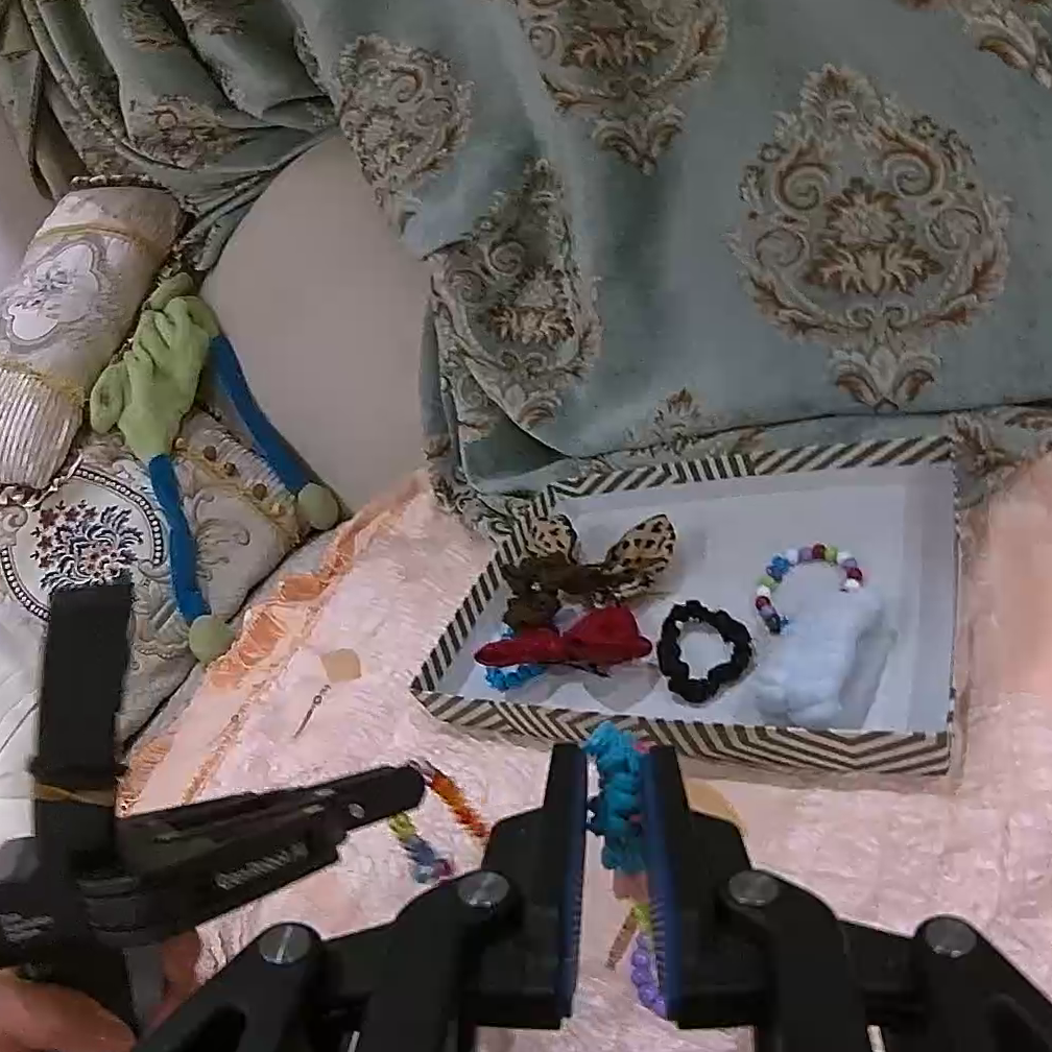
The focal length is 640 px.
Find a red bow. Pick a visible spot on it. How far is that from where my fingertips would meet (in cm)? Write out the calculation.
Where the fingertips would meet: at (608, 774), depth ≈ 12.9 cm
Red bow: at (574, 644), depth ≈ 39.0 cm
Ahead = object depth - fingertip depth = 39.0 - 12.9 = 26.1 cm
Right of the fingertips ≈ -1.9 cm
Down from the fingertips ≈ -0.8 cm
Total distance = sqrt(ahead^2 + right^2 + down^2) = sqrt(26.1^2 + (-1.9)^2 + (-0.8)^2) = 26.2 cm
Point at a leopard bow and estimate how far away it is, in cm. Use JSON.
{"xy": [646, 550], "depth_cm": 43.5}
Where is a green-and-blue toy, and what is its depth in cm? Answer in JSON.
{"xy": [157, 380], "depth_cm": 78.3}
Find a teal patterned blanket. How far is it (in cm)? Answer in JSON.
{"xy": [840, 197], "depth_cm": 37.1}
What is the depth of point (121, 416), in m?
0.757
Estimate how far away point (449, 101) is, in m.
0.466
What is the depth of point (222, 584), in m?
0.796
